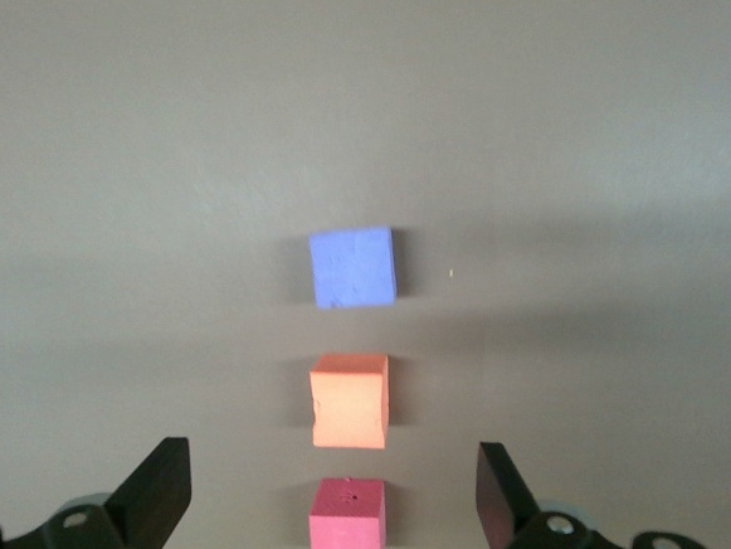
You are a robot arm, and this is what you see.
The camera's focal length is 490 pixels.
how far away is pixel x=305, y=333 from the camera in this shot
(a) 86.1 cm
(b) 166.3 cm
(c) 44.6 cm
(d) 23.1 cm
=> c
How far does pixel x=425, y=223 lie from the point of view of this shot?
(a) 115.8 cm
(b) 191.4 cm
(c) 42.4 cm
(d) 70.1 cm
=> c
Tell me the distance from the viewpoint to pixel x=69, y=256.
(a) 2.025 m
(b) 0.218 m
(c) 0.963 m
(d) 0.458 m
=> d
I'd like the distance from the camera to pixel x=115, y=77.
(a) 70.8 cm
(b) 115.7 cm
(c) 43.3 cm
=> c
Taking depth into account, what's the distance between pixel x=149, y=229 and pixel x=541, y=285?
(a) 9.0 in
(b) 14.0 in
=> b
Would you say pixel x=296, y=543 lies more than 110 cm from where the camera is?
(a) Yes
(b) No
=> b
